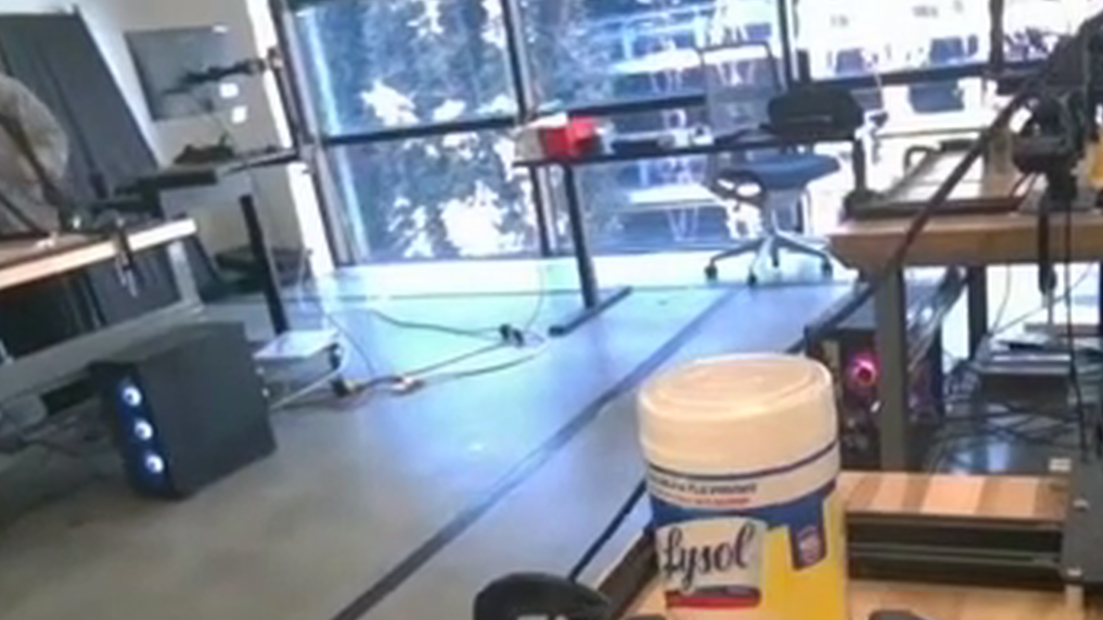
How long is the white cap at pixel (734, 412) please (centimeters)? Leave out the unit.
9.9
